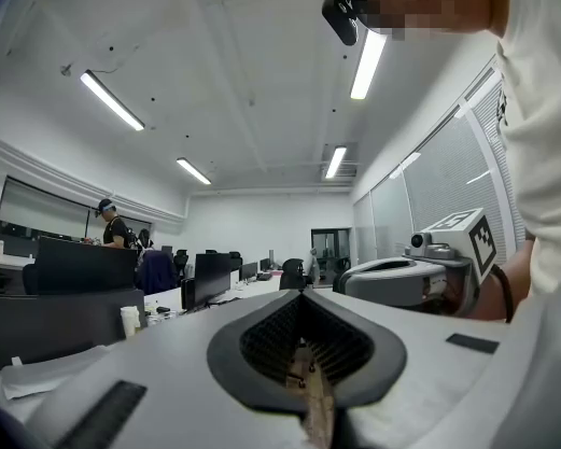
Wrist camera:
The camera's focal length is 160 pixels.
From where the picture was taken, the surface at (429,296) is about 12 centimetres away.
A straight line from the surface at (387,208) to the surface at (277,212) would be 288 centimetres long.
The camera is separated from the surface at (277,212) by 457 centimetres.
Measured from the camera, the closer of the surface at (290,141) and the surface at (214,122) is the surface at (214,122).
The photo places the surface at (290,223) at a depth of 451 centimetres.
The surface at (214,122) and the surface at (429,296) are 361 centimetres apart.
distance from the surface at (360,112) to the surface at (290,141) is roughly 165 centimetres
